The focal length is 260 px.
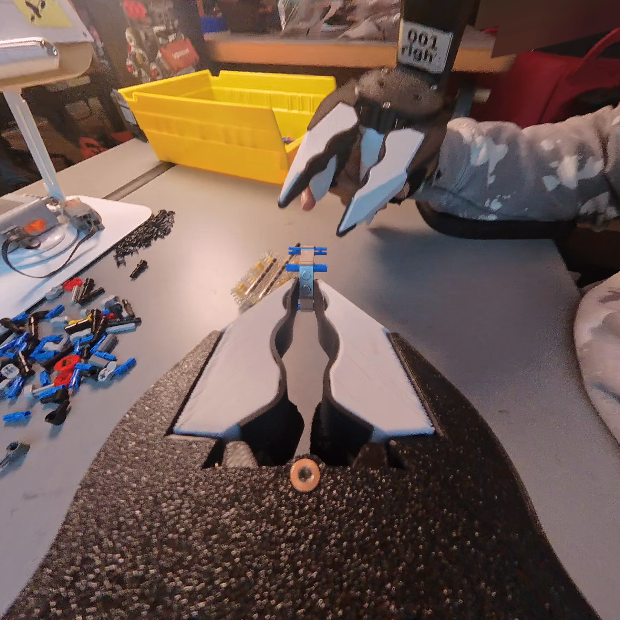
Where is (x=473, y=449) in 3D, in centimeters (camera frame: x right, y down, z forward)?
(3.8, 3.3, 6.1)

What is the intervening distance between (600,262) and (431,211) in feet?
0.76

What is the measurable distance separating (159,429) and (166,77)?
2.322ft

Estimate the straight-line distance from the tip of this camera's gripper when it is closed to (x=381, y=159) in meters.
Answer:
0.12

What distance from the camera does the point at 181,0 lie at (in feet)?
1.55

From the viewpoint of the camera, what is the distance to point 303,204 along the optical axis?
237mm

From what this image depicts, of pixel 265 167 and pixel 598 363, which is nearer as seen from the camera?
pixel 598 363

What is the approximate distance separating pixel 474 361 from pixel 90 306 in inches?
13.71

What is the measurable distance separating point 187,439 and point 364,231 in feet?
1.03

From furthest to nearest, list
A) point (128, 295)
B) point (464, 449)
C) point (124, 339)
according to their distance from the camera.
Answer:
point (128, 295), point (124, 339), point (464, 449)

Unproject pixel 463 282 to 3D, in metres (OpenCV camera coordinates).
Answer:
(0.158, -0.029, 0.268)

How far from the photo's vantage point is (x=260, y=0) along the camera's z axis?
2.330 feet

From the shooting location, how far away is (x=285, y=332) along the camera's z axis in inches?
3.99

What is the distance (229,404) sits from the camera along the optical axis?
0.07 metres

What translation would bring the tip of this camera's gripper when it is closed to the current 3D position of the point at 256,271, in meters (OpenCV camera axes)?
(-0.052, -0.022, 0.098)

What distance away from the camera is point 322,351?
8.50 inches

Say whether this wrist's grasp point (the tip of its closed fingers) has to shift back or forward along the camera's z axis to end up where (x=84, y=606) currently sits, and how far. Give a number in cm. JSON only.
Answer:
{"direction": "back", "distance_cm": 11.5}

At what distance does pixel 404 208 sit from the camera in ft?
1.20

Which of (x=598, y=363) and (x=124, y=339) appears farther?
(x=124, y=339)

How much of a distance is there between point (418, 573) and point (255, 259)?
0.28 metres

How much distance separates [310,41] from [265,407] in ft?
2.47

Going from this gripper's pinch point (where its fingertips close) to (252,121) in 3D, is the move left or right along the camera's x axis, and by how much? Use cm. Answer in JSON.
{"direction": "left", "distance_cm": 7.7}

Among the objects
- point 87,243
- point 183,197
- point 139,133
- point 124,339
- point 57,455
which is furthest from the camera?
point 139,133

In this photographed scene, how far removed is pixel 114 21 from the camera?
42.9 centimetres

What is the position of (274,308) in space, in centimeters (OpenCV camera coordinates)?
(-1.5, 0.0, 10.9)

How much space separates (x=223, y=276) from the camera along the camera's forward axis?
278 mm

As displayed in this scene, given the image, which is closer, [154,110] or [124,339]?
[124,339]
